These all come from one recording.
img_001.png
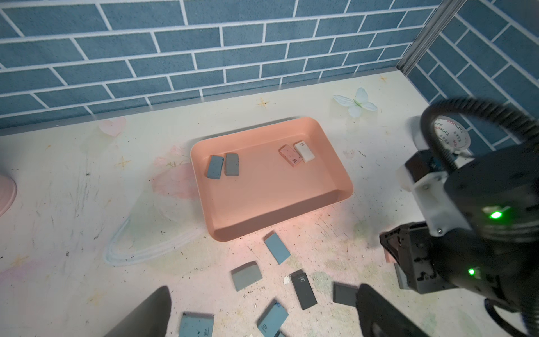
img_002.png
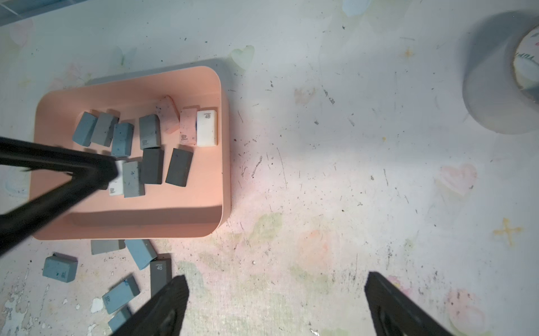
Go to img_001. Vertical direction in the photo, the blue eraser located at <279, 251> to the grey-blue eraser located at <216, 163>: up.
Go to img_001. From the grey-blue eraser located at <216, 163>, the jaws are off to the right as seen in the photo.
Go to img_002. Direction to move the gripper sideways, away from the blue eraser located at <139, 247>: right.
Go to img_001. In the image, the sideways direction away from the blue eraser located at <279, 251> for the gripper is left.
